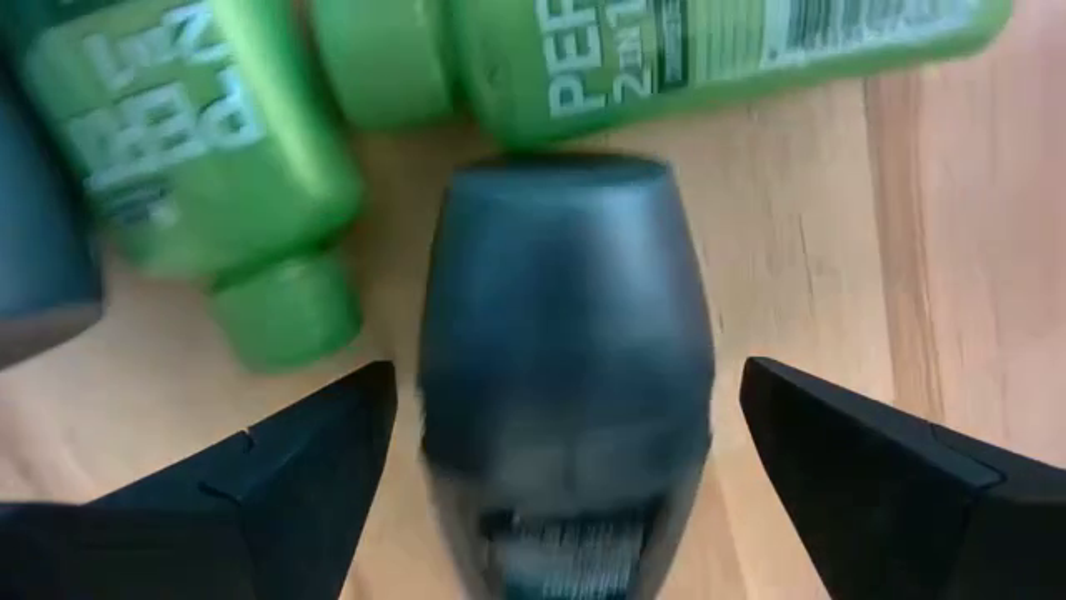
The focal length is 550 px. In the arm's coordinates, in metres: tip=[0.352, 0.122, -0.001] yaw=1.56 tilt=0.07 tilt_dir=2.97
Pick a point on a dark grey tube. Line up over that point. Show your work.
Dark grey tube: pixel (567, 334)
Spot straight below the gripper: (585, 393)
Offset right in the image ~ -0.006 m
Offset up in the image ~ 0.024 m
Image right, in the arm's axes = (cos(yaw), sin(yaw)) = (cos(1.56), sin(1.56)) = (0.011, 1.000)
Image up, in the arm's axes = (-sin(yaw), cos(yaw)) = (-1.000, 0.011)
Move = offset right * image right + offset up * image up = -0.006 * (0.011, 1.000) + 0.024 * (-1.000, 0.011) = (-0.024, -0.006) m
Goal = tip + move = (0.352, 0.122) + (-0.024, -0.006) = (0.328, 0.116) m
Distance to move = sqrt((-0.024)**2 + (-0.006)**2) = 0.025 m
Already lined up (within 0.02 m)? 0.025 >= 0.02, so no
